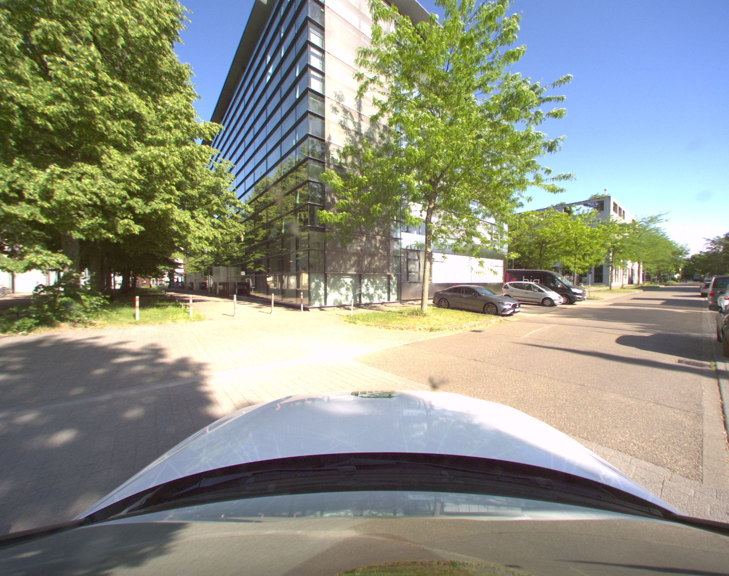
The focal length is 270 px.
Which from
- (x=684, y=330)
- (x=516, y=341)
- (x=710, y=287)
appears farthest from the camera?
(x=710, y=287)

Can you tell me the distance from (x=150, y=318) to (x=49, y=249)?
154 inches

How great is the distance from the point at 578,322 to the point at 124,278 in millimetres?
36075

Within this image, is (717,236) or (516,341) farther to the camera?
(717,236)

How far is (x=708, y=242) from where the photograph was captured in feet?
202

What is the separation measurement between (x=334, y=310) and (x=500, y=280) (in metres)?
19.7

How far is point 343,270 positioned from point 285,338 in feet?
23.1

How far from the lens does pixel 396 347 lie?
6.96 meters

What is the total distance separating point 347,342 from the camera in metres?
7.43

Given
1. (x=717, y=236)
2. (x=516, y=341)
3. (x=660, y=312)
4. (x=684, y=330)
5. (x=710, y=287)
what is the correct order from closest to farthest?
1. (x=516, y=341)
2. (x=684, y=330)
3. (x=660, y=312)
4. (x=710, y=287)
5. (x=717, y=236)

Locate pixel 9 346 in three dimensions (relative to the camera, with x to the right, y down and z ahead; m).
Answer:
(-8.17, 1.35, 6.18)

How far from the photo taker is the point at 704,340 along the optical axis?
7.94 metres

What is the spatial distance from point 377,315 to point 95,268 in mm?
13116

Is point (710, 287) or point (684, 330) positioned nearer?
point (684, 330)

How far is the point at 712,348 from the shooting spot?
6.91m

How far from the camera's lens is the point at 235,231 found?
14.5 meters

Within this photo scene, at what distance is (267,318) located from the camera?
10850 mm

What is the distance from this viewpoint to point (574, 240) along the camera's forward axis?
26287mm

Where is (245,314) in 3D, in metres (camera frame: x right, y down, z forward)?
(-5.45, 1.20, 12.01)

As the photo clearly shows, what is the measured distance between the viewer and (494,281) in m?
25.8

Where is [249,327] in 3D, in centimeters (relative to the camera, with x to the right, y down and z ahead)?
(-393, 133, 894)

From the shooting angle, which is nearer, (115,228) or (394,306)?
(115,228)

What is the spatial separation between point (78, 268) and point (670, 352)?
55.0 ft
